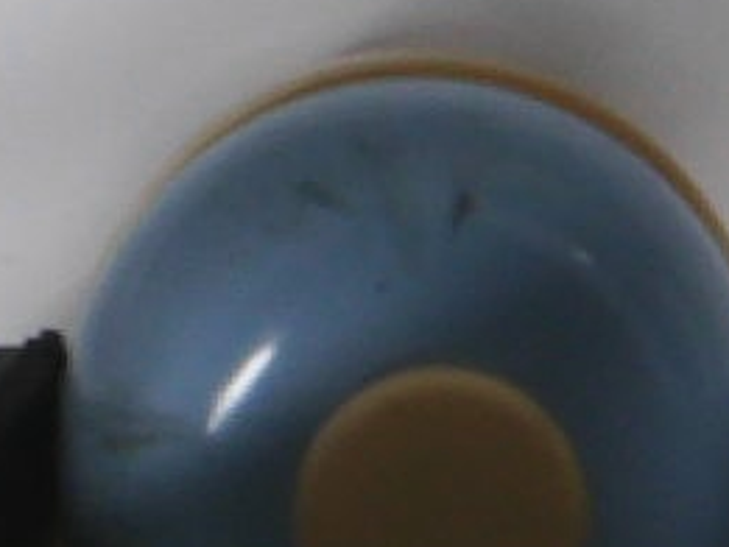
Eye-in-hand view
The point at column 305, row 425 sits 0.094 metres from the camera.
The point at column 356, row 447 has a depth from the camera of 0.092 metres.
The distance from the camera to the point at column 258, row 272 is 0.095 metres.
